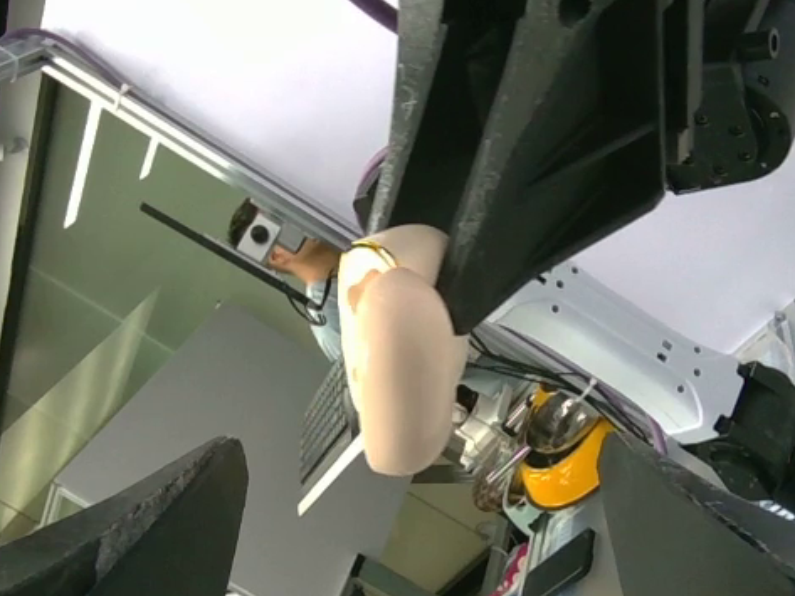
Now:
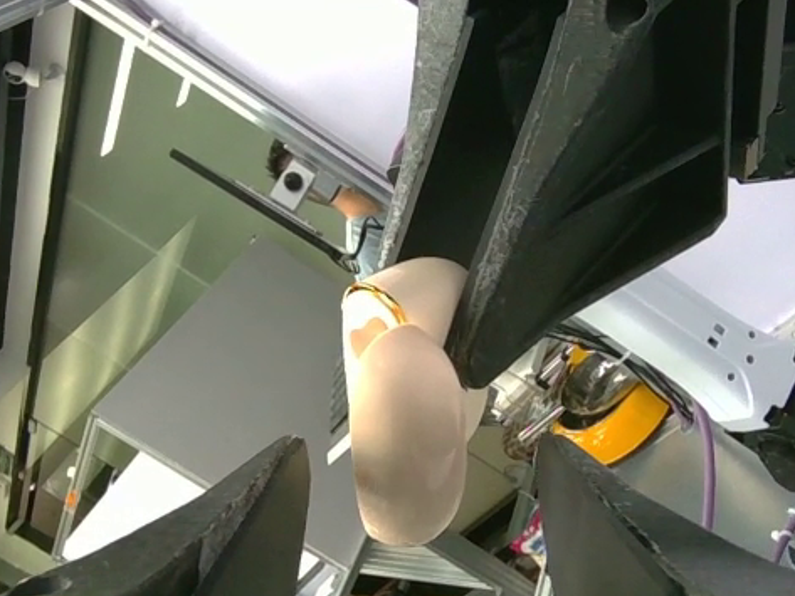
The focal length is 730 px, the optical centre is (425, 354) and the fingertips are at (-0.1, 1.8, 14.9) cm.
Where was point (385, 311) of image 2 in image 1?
[380, 262]
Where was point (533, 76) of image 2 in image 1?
[498, 69]
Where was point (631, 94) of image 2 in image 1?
[580, 86]
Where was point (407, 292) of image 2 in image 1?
[399, 247]
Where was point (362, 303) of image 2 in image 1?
[359, 258]
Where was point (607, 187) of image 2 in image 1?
[565, 161]
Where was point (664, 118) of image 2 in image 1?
[608, 110]
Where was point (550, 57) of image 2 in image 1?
[513, 51]
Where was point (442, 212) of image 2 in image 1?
[422, 200]
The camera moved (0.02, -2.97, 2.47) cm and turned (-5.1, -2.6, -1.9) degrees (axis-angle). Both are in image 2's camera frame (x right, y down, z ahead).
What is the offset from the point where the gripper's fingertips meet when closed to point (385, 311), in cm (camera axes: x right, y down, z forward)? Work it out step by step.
Same point in image 1: (380, 262)
Lens distortion: small
With the camera's turn undone = (380, 262) rotated by (5.1, 2.6, 1.9) degrees = (417, 194)
Disparity in y = 194 − 311 = -117 px
Pixels from centre = 194 − 354 = -160 px
Depth = (focal length × move down − pixels from centre × move ahead) / disparity = (730 × (-2.97) − (-160) × 2.47) / (-117) = (-2168.1 − (-395.2)) / (-117) = -1772.9 / (-117) = 15.2 cm
Right of the camera = (x − centre x) × depth / focal length = (385 − 425) × 15.2 / 730 = -0.8 cm
Down from the camera = (y − centre y) × depth / focal length = (311 − 354) × 15.2 / 730 = -0.9 cm
Offset = (right, down, depth) − fingertips = (-0.8, -0.9, 15.2) − (-0.1, 1.8, 14.9) = (-0.7, -2.7, 0.3) cm
Between the fingers? no
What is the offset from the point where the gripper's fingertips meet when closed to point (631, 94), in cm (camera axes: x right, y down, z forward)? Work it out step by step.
Same point in image 1: (580, 86)
Lens distortion: small
With the camera's turn undone = (580, 86) rotated by (5.1, 2.6, 1.9) degrees = (632, 12)
Disparity in y = 12 − 94 = -82 px
Pixels from centre = 12 − 354 = -342 px
Depth = (focal length × move down − pixels from centre × move ahead) / disparity = (730 × (-2.97) − (-342) × 2.47) / (-82) = (-2168.1 − (-844.74)) / (-82) = -1323.36 / (-82) = 16.1 cm
Right of the camera = (x − centre x) × depth / focal length = (631 − 425) × 16.1 / 730 = 4.5 cm
Down from the camera = (y − centre y) × depth / focal length = (94 − 354) × 16.1 / 730 = -5.7 cm
Offset = (right, down, depth) − fingertips = (4.5, -5.7, 16.1) − (-0.1, 1.8, 14.9) = (4.6, -7.5, 1.2) cm
Between the fingers? no
